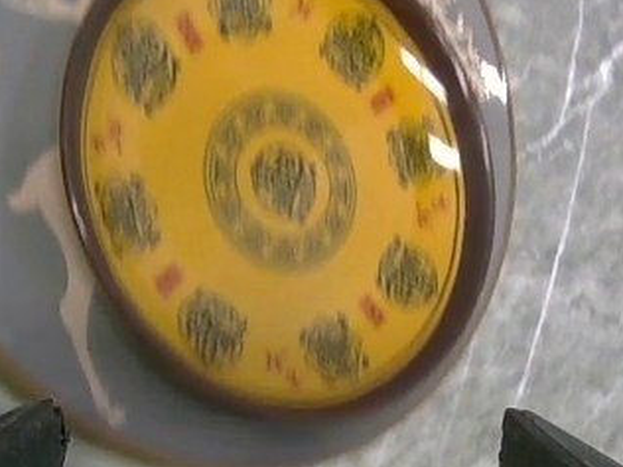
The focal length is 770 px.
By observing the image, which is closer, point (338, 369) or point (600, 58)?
point (338, 369)

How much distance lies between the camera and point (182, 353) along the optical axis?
20.5 centimetres

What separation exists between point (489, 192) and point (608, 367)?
202 mm

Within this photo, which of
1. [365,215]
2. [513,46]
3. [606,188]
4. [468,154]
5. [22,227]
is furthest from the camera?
[606,188]

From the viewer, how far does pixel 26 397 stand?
0.183 metres

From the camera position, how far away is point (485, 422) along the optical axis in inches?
14.71

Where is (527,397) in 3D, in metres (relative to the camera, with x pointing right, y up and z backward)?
(0.111, -0.084, -0.391)

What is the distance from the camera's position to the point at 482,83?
0.957 feet

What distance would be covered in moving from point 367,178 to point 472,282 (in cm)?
5.2

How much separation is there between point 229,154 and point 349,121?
0.048 meters

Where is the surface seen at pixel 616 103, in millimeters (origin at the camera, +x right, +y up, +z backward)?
(174, 73, -451)

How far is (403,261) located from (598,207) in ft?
0.715

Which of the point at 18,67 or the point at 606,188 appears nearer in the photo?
the point at 18,67

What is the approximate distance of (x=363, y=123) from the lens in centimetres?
26.4

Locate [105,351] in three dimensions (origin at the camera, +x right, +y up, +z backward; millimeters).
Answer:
(-52, -30, -195)

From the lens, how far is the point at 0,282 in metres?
0.184

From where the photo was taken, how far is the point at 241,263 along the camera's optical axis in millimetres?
229

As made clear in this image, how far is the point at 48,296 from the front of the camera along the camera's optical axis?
0.190 meters

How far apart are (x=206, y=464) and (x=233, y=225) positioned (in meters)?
0.070

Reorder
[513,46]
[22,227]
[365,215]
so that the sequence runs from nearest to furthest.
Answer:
[22,227] < [365,215] < [513,46]

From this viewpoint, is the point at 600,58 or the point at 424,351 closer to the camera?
the point at 424,351

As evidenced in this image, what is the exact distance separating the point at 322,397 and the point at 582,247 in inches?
9.75

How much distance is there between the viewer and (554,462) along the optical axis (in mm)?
112
